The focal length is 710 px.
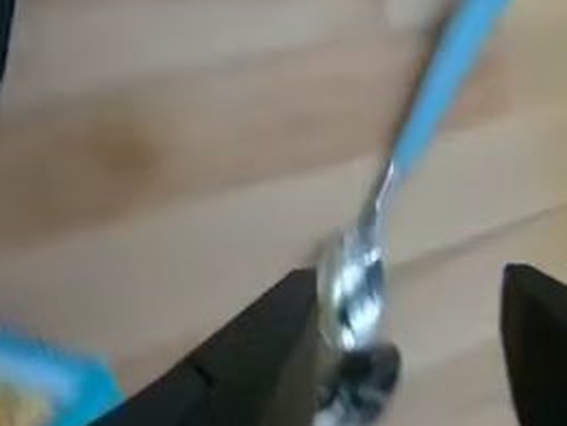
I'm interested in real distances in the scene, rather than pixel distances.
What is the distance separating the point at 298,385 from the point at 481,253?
0.697 feet

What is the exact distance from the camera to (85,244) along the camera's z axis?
0.226 meters

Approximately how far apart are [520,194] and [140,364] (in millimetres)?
162

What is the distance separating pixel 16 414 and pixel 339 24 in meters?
0.155

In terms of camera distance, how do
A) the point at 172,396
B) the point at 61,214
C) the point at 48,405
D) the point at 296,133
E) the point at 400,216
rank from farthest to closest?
1. the point at 400,216
2. the point at 296,133
3. the point at 61,214
4. the point at 48,405
5. the point at 172,396

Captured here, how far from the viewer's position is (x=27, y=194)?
0.216 meters

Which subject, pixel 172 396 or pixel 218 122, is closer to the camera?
pixel 172 396

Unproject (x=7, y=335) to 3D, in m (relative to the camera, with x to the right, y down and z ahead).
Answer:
(-0.074, 0.033, 0.199)

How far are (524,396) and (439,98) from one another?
0.172 metres

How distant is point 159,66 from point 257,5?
38mm

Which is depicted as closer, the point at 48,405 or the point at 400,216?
the point at 48,405

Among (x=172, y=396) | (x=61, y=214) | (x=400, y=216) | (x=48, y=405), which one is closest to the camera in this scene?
(x=172, y=396)

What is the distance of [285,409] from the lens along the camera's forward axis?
8.0 cm

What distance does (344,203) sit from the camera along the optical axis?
0.255m

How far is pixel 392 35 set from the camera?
0.249 metres

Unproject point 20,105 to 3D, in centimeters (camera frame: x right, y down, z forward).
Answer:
(-7.6, -3.2, 21.1)

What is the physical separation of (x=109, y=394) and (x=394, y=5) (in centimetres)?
15.9

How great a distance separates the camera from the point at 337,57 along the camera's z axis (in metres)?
0.243

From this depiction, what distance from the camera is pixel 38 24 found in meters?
0.208

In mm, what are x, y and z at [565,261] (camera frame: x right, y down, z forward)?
(124, 22, 301)

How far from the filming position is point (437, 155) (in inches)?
10.46

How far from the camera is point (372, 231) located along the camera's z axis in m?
0.260
